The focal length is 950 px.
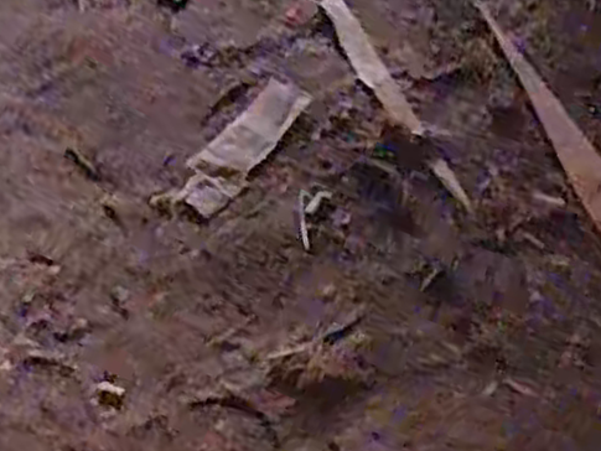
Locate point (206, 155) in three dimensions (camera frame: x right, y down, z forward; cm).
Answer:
(-7.7, -5.8, 80.4)

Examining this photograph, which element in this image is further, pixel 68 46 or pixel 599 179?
pixel 68 46

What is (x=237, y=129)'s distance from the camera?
0.819m

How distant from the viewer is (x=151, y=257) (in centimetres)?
75.0

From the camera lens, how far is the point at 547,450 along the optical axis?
642mm

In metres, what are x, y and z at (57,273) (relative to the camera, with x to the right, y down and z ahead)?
(-0.180, 0.036, 0.737)

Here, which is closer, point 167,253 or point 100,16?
point 167,253

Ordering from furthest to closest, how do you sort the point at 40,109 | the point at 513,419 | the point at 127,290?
the point at 40,109, the point at 127,290, the point at 513,419

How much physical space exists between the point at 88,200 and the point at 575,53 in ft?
1.421

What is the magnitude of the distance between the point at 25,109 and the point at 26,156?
46 mm

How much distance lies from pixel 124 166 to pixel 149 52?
0.395 ft

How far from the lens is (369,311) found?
2.357 ft

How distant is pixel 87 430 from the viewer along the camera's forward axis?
66.8 cm

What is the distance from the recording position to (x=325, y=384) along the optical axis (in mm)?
689

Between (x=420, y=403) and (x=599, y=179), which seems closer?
(x=420, y=403)

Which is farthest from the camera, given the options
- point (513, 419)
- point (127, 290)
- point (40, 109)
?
point (40, 109)

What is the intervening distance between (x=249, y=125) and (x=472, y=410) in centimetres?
31.4

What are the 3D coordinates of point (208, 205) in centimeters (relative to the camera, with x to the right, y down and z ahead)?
(-7.2, -1.6, 77.7)

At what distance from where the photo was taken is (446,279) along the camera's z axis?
72.5cm

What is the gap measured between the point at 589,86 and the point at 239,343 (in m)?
0.375

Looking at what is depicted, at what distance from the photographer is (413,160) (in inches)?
30.71

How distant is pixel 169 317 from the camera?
718mm

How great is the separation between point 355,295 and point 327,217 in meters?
0.075
